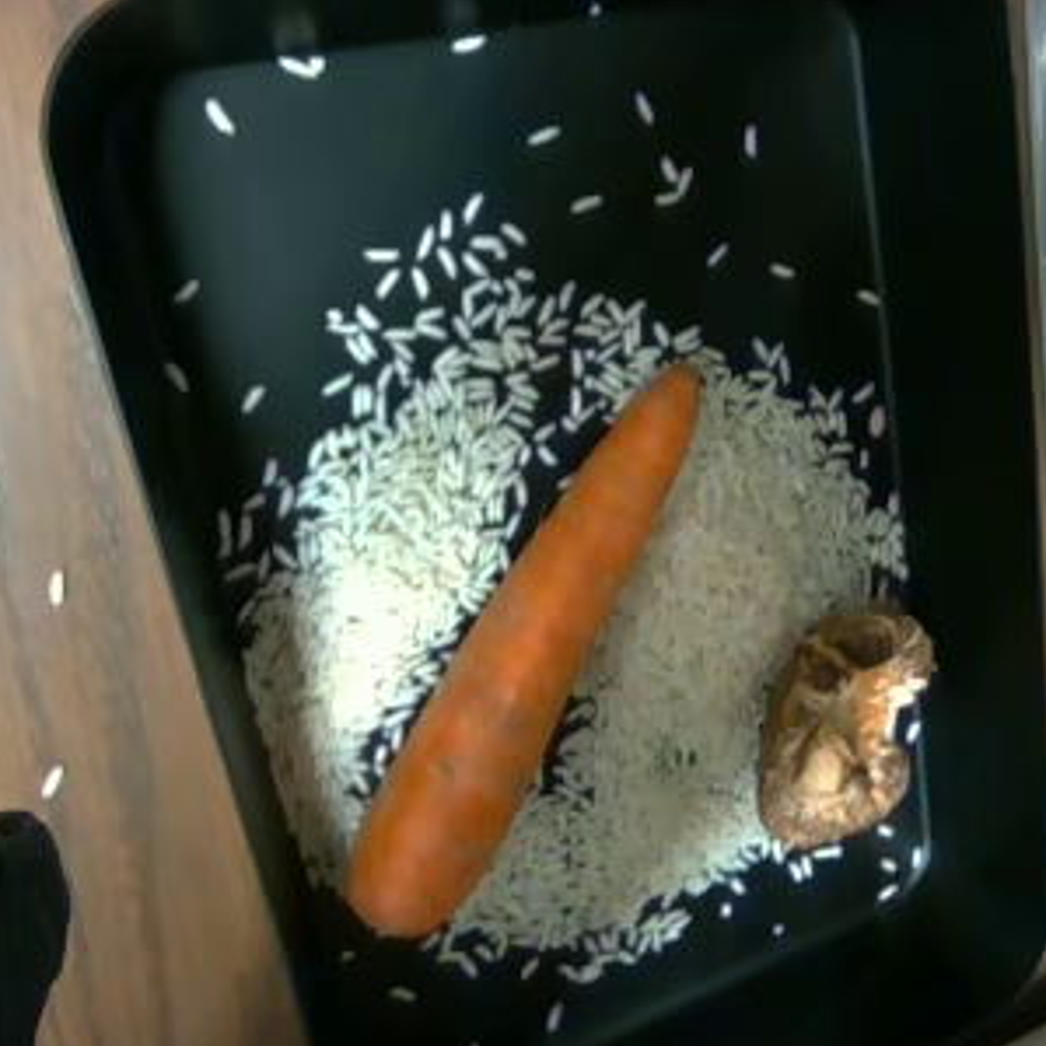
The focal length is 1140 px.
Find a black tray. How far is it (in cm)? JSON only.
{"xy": [809, 26], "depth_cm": 25.8}
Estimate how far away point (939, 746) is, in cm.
31.2
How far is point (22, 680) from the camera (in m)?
0.220
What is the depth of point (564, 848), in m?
0.274
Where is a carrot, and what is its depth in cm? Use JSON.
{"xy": [467, 764], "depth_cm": 23.1}
